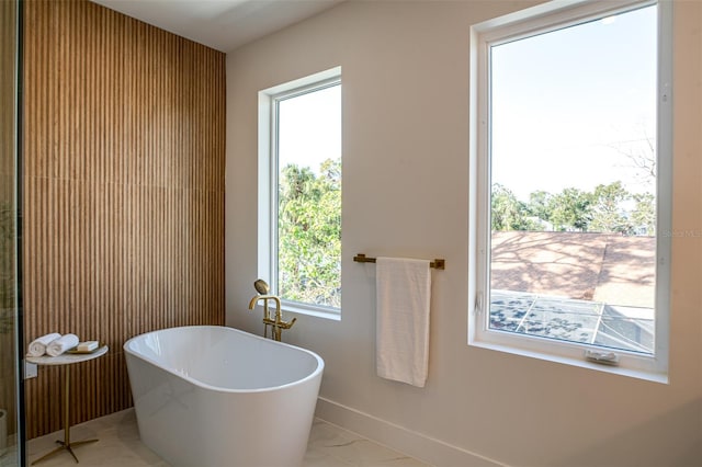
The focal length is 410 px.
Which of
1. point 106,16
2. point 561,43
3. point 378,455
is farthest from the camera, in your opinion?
point 106,16

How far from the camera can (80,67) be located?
8.78 ft

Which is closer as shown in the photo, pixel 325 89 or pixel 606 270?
pixel 606 270

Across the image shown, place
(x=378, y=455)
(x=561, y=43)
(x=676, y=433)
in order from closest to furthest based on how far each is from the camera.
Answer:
(x=676, y=433), (x=561, y=43), (x=378, y=455)

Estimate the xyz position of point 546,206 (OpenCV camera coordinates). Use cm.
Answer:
(97, -13, 203)

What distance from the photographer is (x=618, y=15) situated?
1850 millimetres

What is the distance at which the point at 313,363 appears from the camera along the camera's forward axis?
234cm

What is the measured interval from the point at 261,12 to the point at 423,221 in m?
1.81

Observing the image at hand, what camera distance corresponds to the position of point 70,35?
262 cm

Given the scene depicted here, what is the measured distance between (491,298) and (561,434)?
689 mm

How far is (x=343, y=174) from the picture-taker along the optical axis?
2666 millimetres

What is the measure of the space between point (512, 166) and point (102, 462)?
2753mm

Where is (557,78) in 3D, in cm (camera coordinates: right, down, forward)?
(101, -76, 201)

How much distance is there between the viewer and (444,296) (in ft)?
7.34

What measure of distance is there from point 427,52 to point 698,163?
137 cm

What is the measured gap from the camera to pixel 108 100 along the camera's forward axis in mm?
2809

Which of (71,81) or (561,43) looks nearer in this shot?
(561,43)

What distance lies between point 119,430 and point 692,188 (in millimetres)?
3345

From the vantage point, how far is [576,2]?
1.89 metres

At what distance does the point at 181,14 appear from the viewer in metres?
2.83

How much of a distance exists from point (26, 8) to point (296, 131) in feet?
5.86

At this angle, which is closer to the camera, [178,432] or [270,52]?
[178,432]

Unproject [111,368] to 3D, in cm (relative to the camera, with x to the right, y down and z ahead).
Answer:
(-167, 94, 285)
